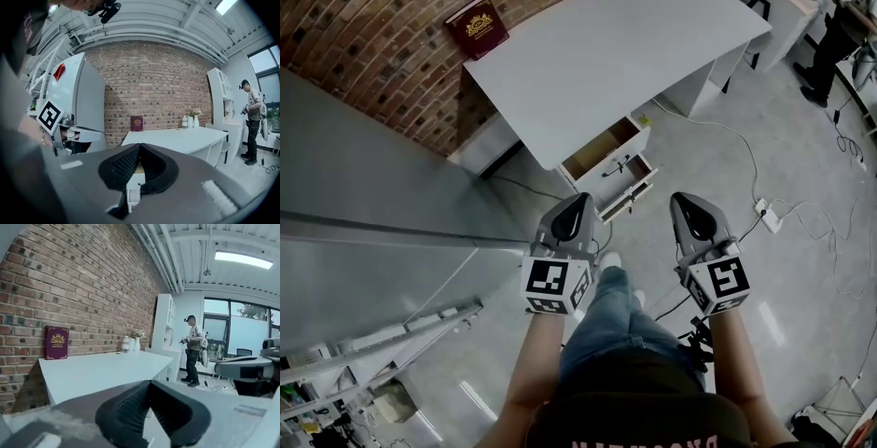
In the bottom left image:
the desk at (101, 369) depth: 0.6 m.
the surface at (218, 338) range from camera: 2.4 m.
sensor-to-surface at (215, 291) distance: 2.3 m.
